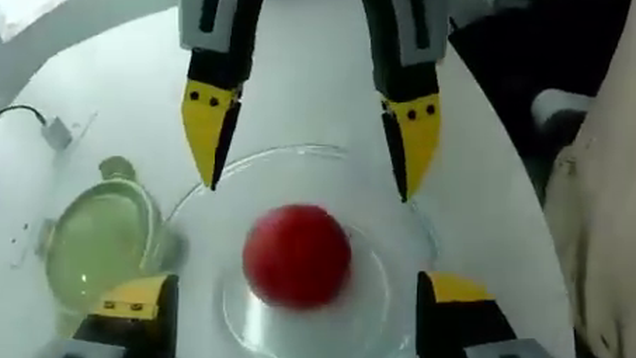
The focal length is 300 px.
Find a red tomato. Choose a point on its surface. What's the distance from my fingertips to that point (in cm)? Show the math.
Where the fingertips would meet: at (286, 268), depth ≈ 12.4 cm
Red tomato: at (296, 254), depth ≈ 15.8 cm
Ahead = object depth - fingertip depth = 15.8 - 12.4 = 3.4 cm
Right of the fingertips ≈ 0.5 cm
Down from the fingertips ≈ 0.5 cm
Total distance = sqrt(ahead^2 + right^2 + down^2) = sqrt(3.4^2 + 0.5^2 + 0.5^2) = 3.5 cm
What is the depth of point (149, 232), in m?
0.249
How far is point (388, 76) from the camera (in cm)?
11.3
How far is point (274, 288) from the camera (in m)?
0.155
